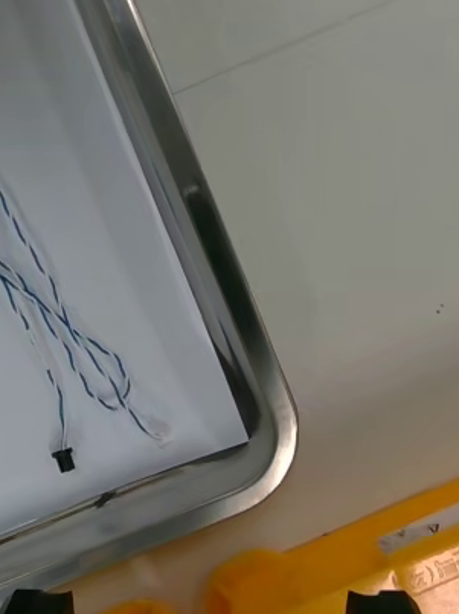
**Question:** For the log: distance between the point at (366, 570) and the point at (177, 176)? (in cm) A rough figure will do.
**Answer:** 18 cm

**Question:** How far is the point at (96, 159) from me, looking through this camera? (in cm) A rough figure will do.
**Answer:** 26 cm

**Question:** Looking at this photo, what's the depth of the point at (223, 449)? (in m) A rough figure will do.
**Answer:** 0.28 m

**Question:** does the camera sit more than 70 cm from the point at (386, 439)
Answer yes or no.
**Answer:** no

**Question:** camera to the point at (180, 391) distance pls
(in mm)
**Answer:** 282 mm

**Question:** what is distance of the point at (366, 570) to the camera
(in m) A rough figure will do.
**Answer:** 0.25 m

